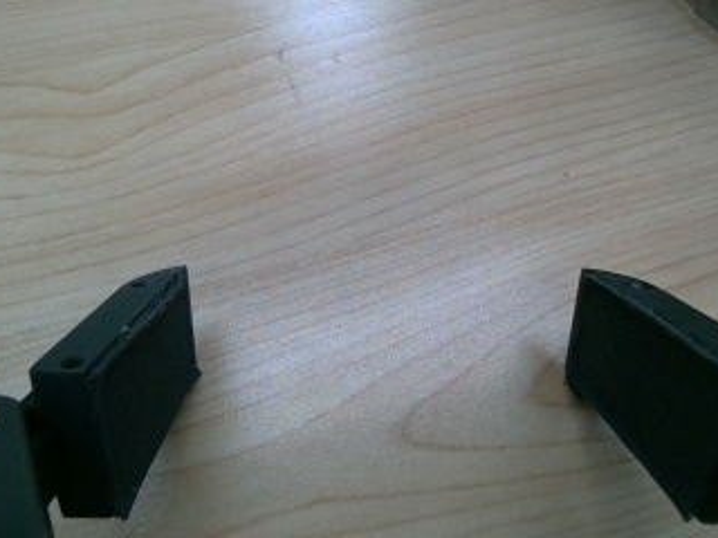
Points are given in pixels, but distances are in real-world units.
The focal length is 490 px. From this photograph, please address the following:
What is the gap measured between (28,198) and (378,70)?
0.10 m

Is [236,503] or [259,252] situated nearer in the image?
[236,503]

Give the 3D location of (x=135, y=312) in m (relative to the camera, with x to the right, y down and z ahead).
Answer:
(-0.034, 0.007, 0.072)

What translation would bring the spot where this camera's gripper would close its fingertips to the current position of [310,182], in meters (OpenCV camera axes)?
(-0.017, -0.030, 0.012)

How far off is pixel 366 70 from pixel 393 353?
88mm

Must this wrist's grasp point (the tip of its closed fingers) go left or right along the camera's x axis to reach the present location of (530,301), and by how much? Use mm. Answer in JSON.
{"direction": "right", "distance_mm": 34}

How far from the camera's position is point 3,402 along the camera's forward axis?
59 mm

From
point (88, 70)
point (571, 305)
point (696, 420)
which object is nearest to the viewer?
point (696, 420)

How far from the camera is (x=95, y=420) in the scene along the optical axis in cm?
5.9

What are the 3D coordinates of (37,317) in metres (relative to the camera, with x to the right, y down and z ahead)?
(-0.072, 0.011, 0.106)

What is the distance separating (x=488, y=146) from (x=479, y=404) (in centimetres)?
7.0

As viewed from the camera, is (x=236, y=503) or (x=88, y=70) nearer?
(x=236, y=503)

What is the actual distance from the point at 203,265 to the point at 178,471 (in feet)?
0.15

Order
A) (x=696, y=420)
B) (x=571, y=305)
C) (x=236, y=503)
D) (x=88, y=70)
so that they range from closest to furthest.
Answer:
1. (x=696, y=420)
2. (x=236, y=503)
3. (x=571, y=305)
4. (x=88, y=70)

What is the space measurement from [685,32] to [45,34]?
204 mm

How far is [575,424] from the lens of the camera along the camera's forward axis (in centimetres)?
10.0

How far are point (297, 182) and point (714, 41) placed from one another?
141 mm

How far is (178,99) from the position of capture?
13.8 cm

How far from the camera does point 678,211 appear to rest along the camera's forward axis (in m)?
0.13

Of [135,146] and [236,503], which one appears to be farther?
[135,146]

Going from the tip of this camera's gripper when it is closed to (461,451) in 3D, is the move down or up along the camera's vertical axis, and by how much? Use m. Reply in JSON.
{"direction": "down", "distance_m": 0.029}

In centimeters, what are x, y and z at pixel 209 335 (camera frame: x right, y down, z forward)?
(-3.3, 1.5, 10.6)

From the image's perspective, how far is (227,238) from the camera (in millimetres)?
118

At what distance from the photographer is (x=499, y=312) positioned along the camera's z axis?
11.1 centimetres

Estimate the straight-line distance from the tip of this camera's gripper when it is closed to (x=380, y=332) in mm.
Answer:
9

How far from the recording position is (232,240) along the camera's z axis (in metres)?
0.12

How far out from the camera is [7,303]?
0.11 metres
